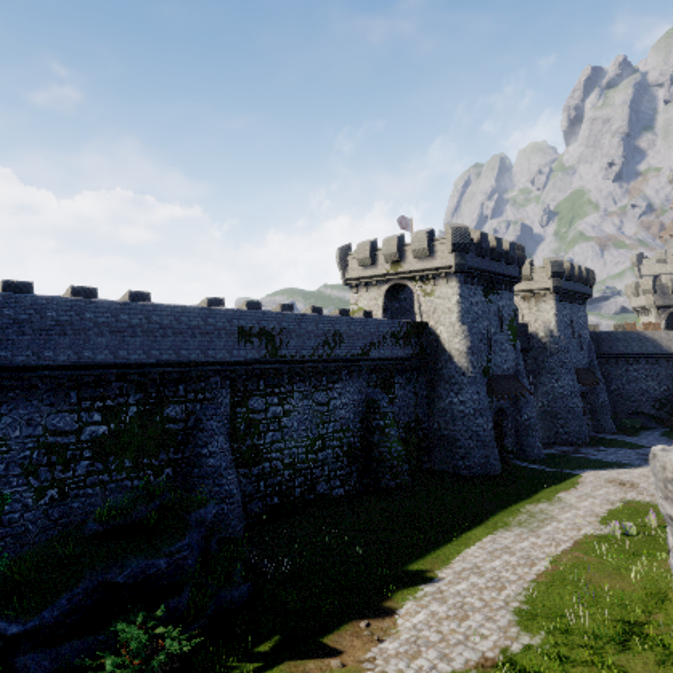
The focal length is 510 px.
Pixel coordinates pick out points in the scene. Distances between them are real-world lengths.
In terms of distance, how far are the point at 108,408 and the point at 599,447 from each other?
4361 cm

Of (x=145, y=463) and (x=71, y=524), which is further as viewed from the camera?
(x=145, y=463)

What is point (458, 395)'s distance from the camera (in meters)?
37.6

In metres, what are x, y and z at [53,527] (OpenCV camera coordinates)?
(-10.50, 7.00, 18.82)

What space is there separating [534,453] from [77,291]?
118ft

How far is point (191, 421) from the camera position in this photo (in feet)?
77.6

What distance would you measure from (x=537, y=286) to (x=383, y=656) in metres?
45.1

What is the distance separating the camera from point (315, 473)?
3018 cm

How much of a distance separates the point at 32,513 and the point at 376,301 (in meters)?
29.5

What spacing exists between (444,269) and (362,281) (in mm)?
7249

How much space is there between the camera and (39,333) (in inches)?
699

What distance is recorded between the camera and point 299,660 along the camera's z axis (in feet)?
49.8

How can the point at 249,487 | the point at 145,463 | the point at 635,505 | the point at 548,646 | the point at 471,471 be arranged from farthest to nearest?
the point at 471,471
the point at 635,505
the point at 249,487
the point at 145,463
the point at 548,646

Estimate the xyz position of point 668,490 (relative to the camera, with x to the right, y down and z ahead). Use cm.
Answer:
(717, 325, 1305)

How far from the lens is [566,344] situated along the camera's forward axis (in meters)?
53.6

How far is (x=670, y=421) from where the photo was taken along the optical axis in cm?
6322

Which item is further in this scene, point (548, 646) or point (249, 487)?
point (249, 487)

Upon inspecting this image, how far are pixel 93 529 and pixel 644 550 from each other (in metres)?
20.8

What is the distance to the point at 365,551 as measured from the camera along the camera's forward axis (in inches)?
903

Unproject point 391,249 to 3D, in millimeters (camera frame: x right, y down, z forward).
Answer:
(4041, -6890, 40362)

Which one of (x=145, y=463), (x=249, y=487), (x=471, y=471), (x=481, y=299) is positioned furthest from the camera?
(x=481, y=299)

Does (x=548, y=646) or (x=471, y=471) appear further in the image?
(x=471, y=471)

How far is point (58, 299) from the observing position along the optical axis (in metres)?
18.3
